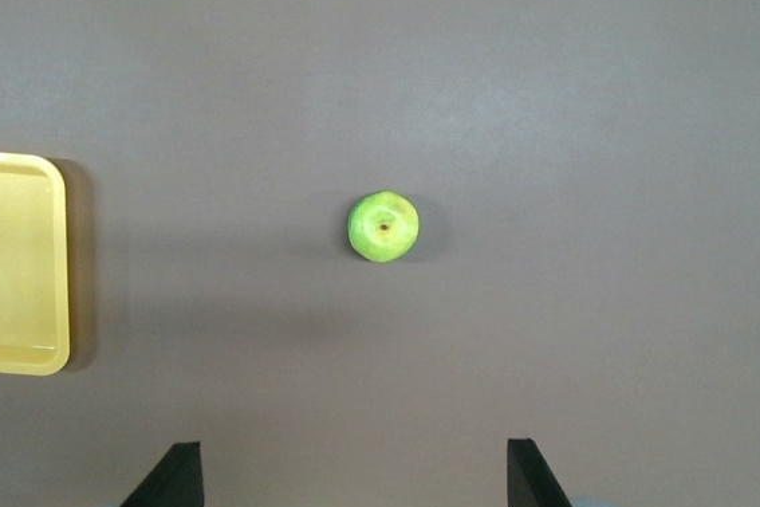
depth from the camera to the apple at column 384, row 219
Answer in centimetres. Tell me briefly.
That's 55.9 cm.

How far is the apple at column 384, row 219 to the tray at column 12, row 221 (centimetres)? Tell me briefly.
45.0 cm

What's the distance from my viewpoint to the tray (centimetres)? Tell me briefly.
Estimated at 61.7 cm.

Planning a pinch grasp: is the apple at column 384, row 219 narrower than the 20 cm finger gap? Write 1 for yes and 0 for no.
1

